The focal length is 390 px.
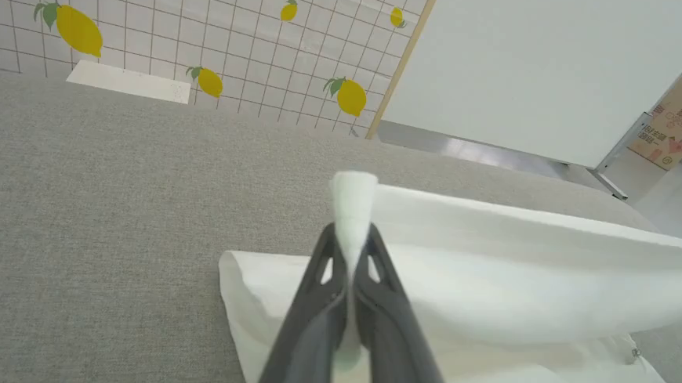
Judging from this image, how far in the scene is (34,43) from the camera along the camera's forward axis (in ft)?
2.394

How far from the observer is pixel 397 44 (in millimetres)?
895

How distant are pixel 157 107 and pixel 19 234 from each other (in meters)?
0.188

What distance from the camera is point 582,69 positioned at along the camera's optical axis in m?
1.291

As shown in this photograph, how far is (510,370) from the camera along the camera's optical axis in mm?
253

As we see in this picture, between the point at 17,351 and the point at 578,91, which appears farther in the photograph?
the point at 578,91

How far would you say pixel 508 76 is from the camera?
124.4cm

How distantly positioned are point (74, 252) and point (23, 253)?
2.4 cm

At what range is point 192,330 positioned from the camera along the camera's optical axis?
0.682 feet

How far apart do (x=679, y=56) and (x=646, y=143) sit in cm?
140.0

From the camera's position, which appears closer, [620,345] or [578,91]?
[620,345]

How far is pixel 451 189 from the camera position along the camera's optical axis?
0.440 metres

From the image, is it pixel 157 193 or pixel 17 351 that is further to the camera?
pixel 157 193

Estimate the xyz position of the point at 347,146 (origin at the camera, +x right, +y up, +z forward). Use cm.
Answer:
(0.7, 5.2, 43.7)

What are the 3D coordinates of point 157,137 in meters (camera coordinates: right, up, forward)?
(-0.157, 0.047, 0.330)

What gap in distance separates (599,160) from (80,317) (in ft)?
6.191

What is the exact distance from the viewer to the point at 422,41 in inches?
43.28
